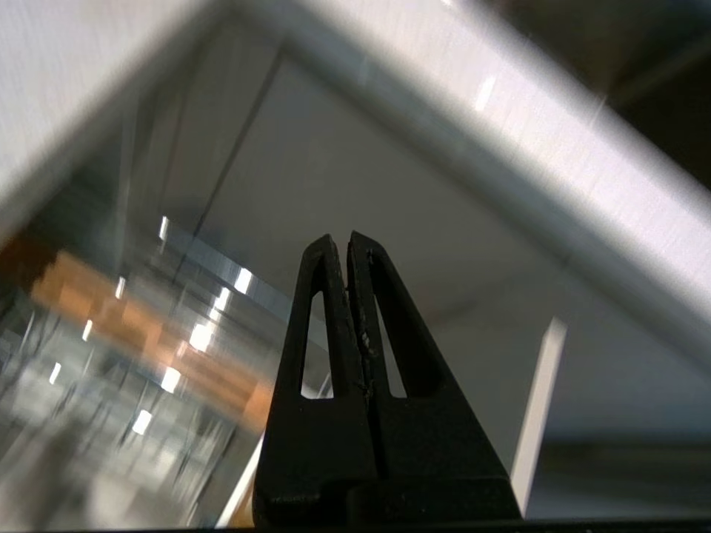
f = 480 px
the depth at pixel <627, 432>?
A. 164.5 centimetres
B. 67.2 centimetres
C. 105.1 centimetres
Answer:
B.
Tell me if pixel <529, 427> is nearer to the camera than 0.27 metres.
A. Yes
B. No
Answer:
B.
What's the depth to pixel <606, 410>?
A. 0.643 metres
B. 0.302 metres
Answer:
A.
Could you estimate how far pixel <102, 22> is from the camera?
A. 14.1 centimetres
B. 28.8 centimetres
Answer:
B.
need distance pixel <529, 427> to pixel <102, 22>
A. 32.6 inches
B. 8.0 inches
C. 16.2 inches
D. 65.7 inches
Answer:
C.
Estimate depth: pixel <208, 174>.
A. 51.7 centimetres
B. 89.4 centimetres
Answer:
A.
